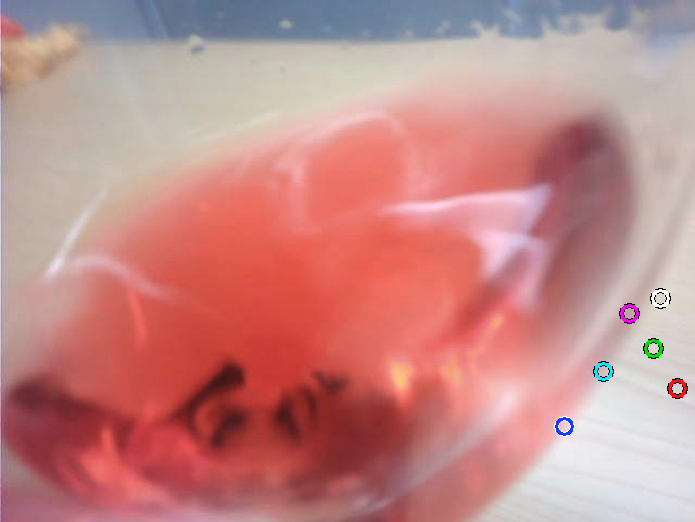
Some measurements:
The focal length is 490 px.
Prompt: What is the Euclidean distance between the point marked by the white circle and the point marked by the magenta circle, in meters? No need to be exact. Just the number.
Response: 0.02

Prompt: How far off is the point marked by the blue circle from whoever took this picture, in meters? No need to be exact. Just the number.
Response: 0.22

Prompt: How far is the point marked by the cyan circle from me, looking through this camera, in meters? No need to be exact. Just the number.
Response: 0.24

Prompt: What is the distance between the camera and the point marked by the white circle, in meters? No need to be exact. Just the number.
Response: 0.26

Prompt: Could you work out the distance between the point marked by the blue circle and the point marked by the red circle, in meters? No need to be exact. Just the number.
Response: 0.06

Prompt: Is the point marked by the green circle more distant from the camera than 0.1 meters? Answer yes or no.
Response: yes

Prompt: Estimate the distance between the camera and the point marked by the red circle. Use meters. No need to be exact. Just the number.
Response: 0.22

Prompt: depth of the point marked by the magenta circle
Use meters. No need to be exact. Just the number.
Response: 0.26

